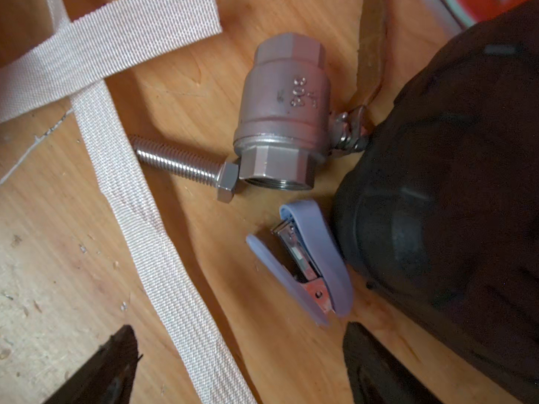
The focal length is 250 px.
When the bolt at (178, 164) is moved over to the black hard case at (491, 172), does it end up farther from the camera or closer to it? Closer
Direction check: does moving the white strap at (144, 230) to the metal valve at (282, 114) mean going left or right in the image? Right
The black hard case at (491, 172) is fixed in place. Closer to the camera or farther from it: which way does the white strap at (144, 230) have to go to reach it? Closer
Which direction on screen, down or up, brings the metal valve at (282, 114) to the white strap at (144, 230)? Down
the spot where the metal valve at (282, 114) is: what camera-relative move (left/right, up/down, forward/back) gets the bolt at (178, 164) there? Right 0.051 metres, then up 0.017 metres, then back 0.024 metres
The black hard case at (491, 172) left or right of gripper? Right
